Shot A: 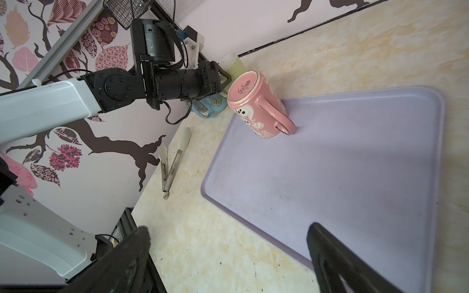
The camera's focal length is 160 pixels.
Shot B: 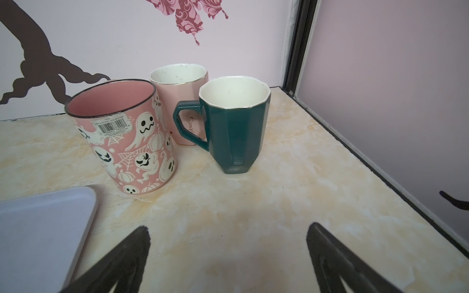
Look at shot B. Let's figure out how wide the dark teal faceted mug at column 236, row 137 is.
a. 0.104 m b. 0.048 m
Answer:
a. 0.104 m
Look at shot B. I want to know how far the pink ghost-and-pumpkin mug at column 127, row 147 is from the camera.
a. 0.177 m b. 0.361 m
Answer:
a. 0.177 m
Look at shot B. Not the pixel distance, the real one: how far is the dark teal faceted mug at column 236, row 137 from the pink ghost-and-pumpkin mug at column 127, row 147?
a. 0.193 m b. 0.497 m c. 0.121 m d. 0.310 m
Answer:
c. 0.121 m
